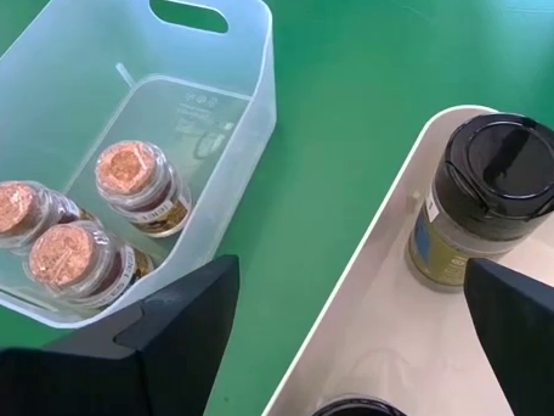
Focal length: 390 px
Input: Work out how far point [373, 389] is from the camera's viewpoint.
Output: 20.4 centimetres
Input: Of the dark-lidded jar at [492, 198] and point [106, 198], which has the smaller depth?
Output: the dark-lidded jar at [492, 198]
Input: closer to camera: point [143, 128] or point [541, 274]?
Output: point [541, 274]
